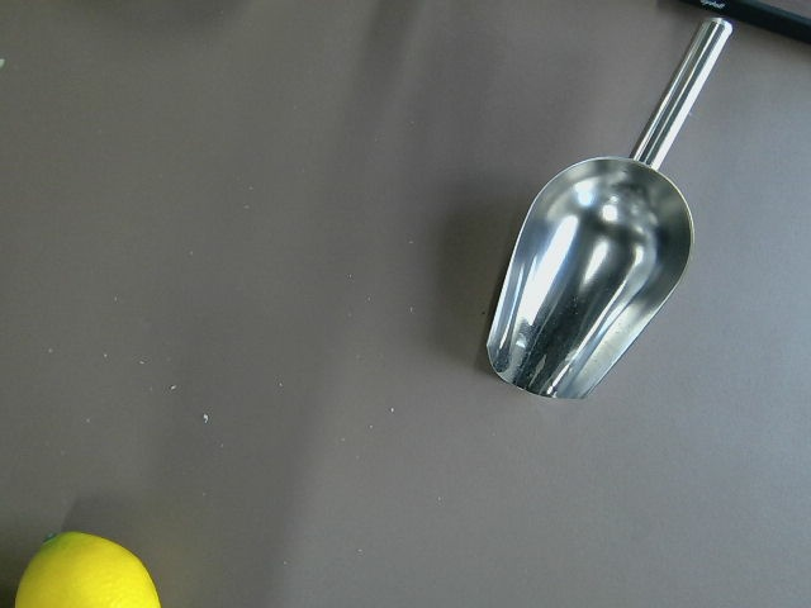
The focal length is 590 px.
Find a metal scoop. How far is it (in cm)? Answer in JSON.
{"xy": [588, 291], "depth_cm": 35.1}
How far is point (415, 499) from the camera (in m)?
0.360
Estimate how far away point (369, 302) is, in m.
0.366
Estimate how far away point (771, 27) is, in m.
0.385
